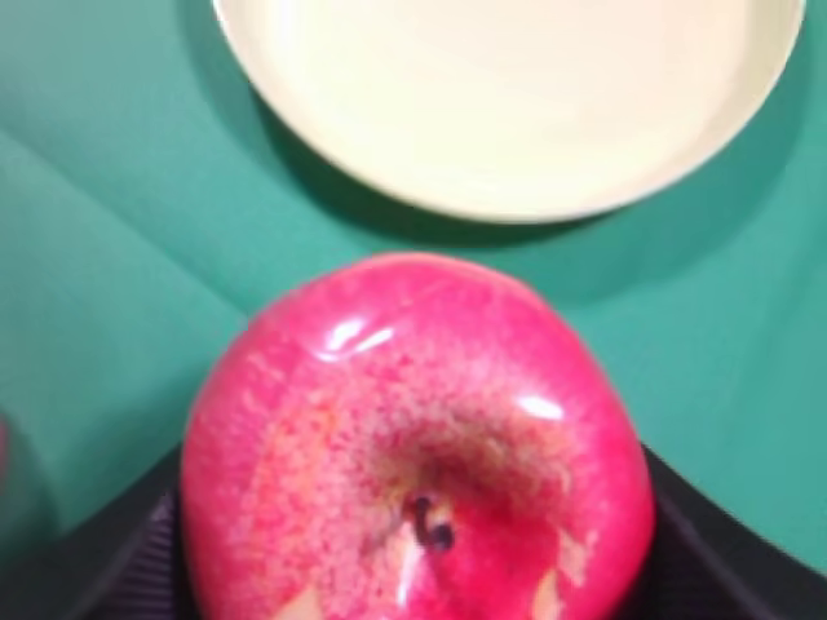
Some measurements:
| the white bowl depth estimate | 22 cm |
